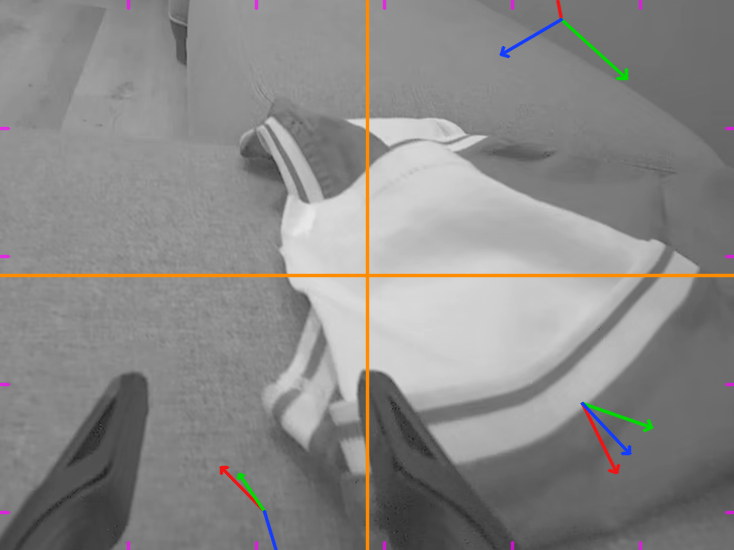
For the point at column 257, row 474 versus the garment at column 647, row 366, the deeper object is the garment at column 647, row 366.
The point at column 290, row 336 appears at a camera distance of 16.2 centimeters.
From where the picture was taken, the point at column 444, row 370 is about 14.9 centimeters away.
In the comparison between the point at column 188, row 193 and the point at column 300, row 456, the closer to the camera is the point at column 300, row 456.
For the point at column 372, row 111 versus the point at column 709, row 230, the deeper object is the point at column 372, row 111.
